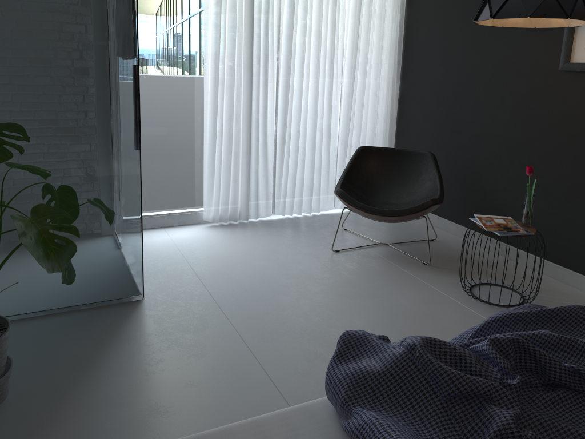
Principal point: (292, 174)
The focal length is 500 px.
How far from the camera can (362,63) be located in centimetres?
442

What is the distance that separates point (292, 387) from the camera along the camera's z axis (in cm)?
208

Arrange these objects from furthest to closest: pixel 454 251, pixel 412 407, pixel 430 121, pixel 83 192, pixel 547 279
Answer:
1. pixel 430 121
2. pixel 454 251
3. pixel 547 279
4. pixel 83 192
5. pixel 412 407

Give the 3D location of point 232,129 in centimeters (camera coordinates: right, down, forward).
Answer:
(-47, -36, 400)

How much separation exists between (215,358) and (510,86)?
2689 millimetres

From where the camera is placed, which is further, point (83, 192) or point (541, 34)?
point (541, 34)

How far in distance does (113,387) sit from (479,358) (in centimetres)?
149

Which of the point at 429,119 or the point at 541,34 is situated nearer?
the point at 541,34

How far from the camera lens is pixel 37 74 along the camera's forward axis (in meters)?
2.35

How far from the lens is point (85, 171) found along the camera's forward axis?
8.31 ft

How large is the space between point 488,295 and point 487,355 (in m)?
1.91

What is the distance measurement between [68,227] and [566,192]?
2921 mm

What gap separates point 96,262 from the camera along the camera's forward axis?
8.69ft

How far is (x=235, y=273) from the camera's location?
319 centimetres

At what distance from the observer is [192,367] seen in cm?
219

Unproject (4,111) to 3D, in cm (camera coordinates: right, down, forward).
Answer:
(-132, -29, 232)

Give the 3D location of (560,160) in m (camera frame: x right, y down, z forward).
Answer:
(1.71, -0.09, 3.23)

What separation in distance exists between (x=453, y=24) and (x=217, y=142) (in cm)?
209

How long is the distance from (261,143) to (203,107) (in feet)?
1.82

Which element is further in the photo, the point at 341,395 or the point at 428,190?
the point at 428,190

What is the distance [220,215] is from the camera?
4159 millimetres

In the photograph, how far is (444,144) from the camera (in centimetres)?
416

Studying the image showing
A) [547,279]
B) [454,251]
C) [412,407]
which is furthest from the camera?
[454,251]
